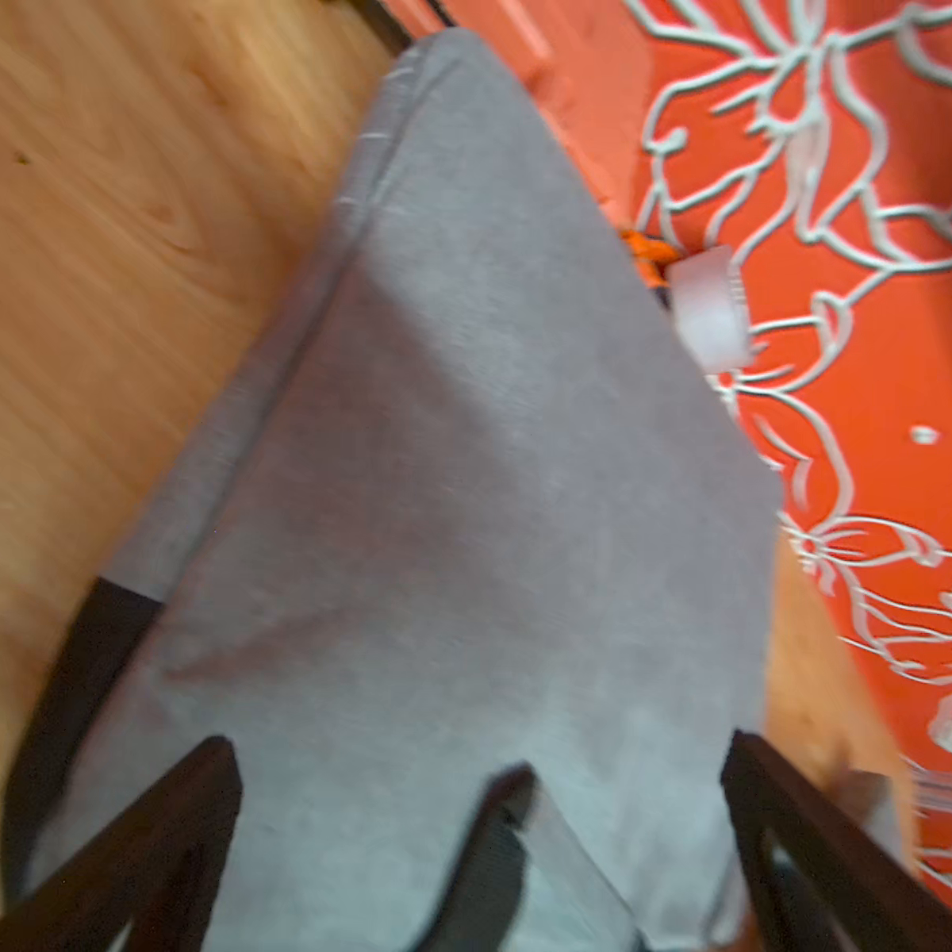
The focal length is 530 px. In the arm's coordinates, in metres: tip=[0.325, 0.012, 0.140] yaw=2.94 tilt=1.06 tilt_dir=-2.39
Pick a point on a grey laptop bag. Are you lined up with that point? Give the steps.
Grey laptop bag: pixel (446, 495)
Going straight down, the gripper lands at: (215, 713)
Error right in the picture: about 0.041 m
Error up in the picture: about 0.064 m
Picture right, in the arm's axes = (cos(yaw), sin(yaw)) = (cos(2.94), sin(2.94)) = (-0.980, 0.200)
Picture up, in the arm's axes = (-sin(yaw), cos(yaw)) = (-0.200, -0.980)
Move = error right * picture right + error up * picture up = 0.041 * (-0.980, 0.200) + 0.064 * (-0.200, -0.980) = (-0.053, -0.055) m
Goal = tip + move = (0.325, 0.012) + (-0.053, -0.055) = (0.272, -0.043) m
Distance to move = sqrt((-0.053)^2 + (-0.055)^2) = 0.076 m
Lined up (within 0.02 m)? 0.076 >= 0.02, so no
